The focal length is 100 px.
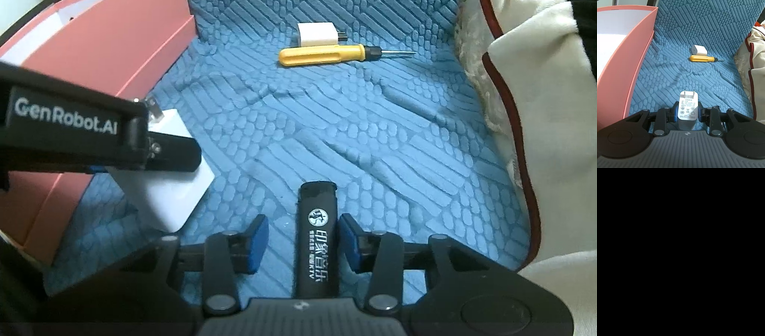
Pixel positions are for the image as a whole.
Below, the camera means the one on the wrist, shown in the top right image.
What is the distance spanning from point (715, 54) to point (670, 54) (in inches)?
7.77

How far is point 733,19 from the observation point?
25.9cm

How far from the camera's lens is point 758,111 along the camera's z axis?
24.0 centimetres

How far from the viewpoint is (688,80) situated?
0.858ft

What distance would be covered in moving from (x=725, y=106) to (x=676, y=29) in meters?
0.296

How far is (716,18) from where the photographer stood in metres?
0.265

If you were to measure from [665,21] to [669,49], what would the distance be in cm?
10.0

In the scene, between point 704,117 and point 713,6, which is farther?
point 713,6

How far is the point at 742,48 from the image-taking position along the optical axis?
342 mm

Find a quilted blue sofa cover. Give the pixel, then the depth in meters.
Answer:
(701,32), 0.309 meters

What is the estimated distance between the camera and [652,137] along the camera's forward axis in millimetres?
58

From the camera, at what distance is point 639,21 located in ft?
0.811

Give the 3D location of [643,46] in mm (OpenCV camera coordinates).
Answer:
(-91, -87, 206)

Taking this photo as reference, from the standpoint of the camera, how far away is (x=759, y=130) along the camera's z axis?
4.8cm

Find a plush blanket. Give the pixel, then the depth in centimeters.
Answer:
(763, 72), 23.1 centimeters

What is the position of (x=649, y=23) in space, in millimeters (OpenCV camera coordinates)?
(-82, -152, 203)

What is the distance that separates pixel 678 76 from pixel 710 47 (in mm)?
204

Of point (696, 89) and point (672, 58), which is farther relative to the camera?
point (672, 58)

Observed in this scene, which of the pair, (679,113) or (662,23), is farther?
(662,23)
